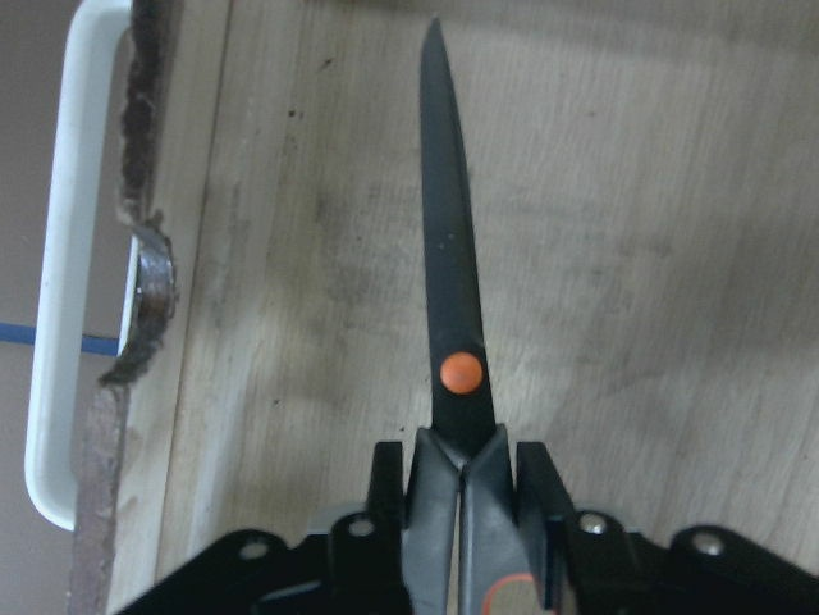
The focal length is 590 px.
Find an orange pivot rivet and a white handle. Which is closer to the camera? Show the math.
Orange pivot rivet: at (462, 370), depth ≈ 14.2 cm
White handle: at (46, 451), depth ≈ 18.5 cm
Comparison: 14.2 < 18.5
Closer: orange pivot rivet
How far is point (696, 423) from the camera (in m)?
0.205
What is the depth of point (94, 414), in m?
0.147
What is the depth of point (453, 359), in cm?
14.2
